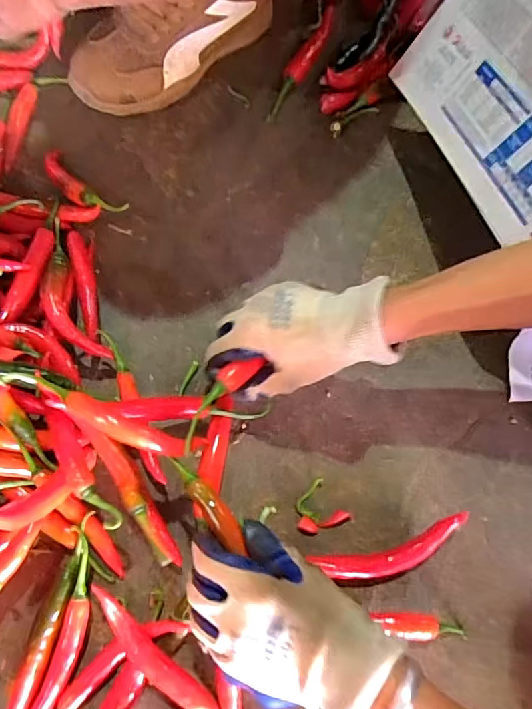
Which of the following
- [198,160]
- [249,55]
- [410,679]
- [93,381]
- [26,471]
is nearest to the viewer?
[410,679]

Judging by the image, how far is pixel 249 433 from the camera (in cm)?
43.7

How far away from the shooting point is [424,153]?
57.1 cm

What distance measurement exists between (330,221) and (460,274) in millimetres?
198

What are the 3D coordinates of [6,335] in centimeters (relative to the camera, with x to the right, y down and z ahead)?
(-21.2, -1.3, 37.5)

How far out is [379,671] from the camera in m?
0.255

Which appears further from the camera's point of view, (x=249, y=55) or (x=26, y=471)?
(x=249, y=55)

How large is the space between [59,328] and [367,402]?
0.930 feet

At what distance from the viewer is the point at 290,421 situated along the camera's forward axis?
1.468ft

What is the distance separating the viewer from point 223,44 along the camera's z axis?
0.582 meters

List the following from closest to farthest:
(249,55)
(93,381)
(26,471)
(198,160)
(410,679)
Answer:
(410,679), (26,471), (93,381), (198,160), (249,55)

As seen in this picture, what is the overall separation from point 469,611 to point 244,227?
406mm

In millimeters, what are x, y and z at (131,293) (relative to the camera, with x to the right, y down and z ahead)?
(-135, -56, 472)

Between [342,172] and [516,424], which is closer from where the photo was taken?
[516,424]

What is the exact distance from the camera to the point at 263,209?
53.3cm

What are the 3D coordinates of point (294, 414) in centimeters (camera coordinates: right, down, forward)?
(2.2, 5.9, 45.0)

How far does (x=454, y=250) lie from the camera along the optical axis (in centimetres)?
53.4

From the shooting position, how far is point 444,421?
468 mm

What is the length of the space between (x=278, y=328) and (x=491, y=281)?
14.4 cm

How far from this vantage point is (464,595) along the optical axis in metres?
0.408

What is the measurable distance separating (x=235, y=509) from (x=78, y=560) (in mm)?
135

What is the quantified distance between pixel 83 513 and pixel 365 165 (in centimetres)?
45.7

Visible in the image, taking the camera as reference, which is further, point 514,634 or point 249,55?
point 249,55
